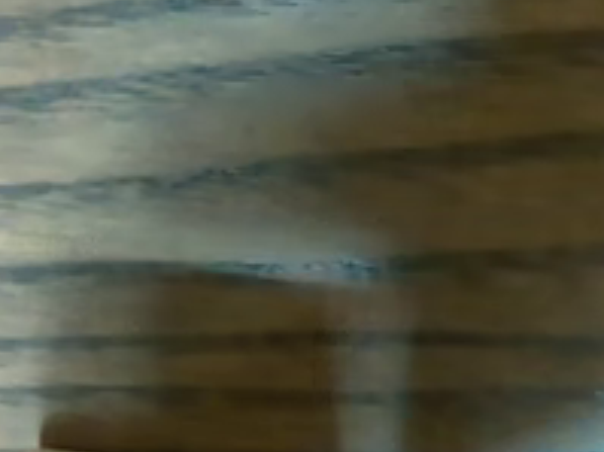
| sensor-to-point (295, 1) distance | 8 cm |
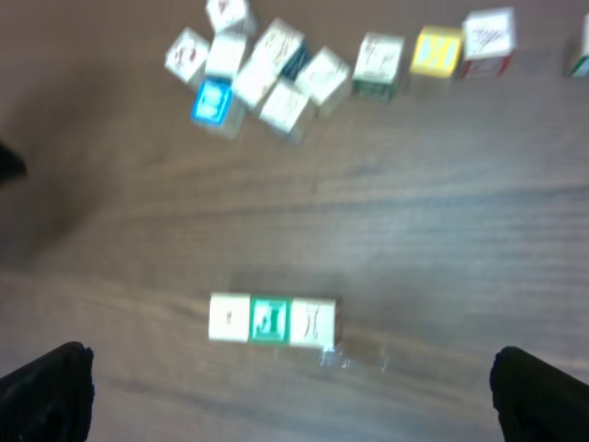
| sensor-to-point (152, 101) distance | 36 cm |
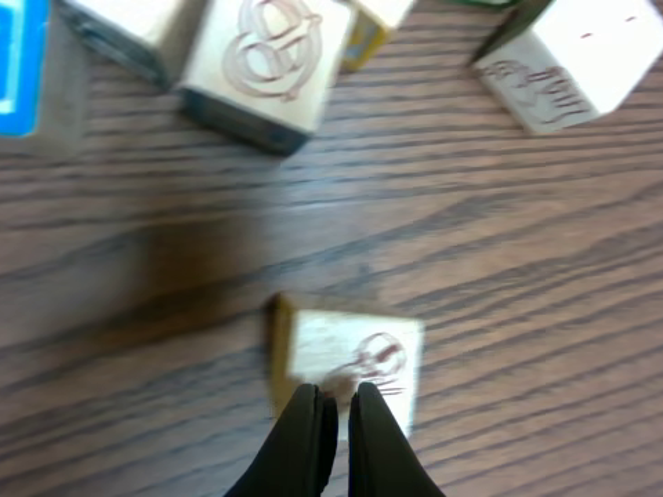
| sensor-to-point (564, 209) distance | 15 cm |
